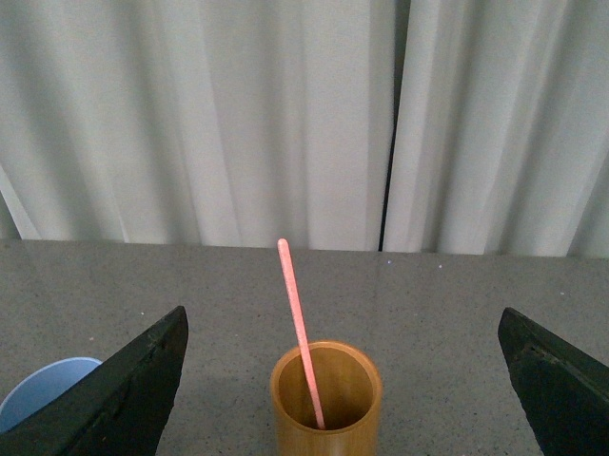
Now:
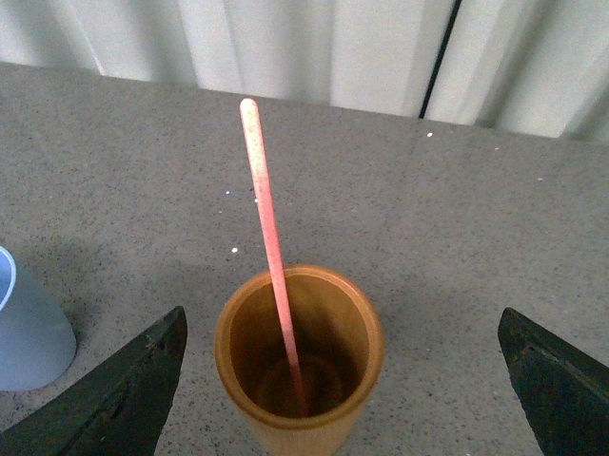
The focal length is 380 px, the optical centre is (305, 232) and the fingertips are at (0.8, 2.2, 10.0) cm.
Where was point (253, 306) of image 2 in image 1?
[289, 374]
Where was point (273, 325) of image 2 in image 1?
[302, 396]
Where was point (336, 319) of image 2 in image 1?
[345, 384]
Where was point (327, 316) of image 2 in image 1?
[339, 383]
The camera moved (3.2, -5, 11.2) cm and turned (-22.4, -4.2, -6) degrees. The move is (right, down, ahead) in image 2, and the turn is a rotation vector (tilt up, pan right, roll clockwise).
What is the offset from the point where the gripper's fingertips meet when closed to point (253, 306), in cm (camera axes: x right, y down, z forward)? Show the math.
Same point in image 1: (289, 374)
Lens distortion: small
Without the rotation = (289, 374) rotated by (22.4, 4.2, 6) degrees = (311, 219)
Parallax in y = 219 - 306 = -87 px
Pixels from centre = 219 - 232 = -13 px
Depth = (focal length · move down - pixels from centre · move ahead) / parallax = (380 · (-5) - (-13) · 11.2) / (-87) = (-1900 - (-145.6)) / (-87) = -1754.4 / (-87) = 20.2 cm
Right of the camera = (x - centre x) · depth / focal length = (253 - 305) · 20.2 / 380 = -2.8 cm
Down from the camera = (y - centre y) · depth / focal length = (306 - 232) · 20.2 / 380 = 3.9 cm
From the fingertips = (right, down, depth) - fingertips = (-2.8, 3.9, 20.2) - (0.8, 2.2, 10.0) = (-3.6, 1.7, 10.2) cm
If I closed now, would that point be between the fingertips? no
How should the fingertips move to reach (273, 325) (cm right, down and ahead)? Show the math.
Same point in image 1: (302, 396)
Lens distortion: small
Without the rotation = (302, 396) rotated by (22.4, 4.2, 6) degrees = (321, 239)
Parallax in y = 239 - 325 = -86 px
Pixels from centre = 239 - 232 = 7 px
Depth = (focal length · move down - pixels from centre · move ahead) / parallax = (380 · (-5) - 7 · 11.2) / (-86) = (-1900 - 78.4) / (-86) = -1978.4 / (-86) = 23.0 cm
Right of the camera = (x - centre x) · depth / focal length = (273 - 305) · 23.0 / 380 = -1.9 cm
Down from the camera = (y - centre y) · depth / focal length = (325 - 232) · 23.0 / 380 = 5.6 cm
From the fingertips = (right, down, depth) - fingertips = (-1.9, 5.6, 23.0) - (0.8, 2.2, 10.0) = (-2.7, 3.4, 13.0) cm
If I closed now, would that point be between the fingertips? no
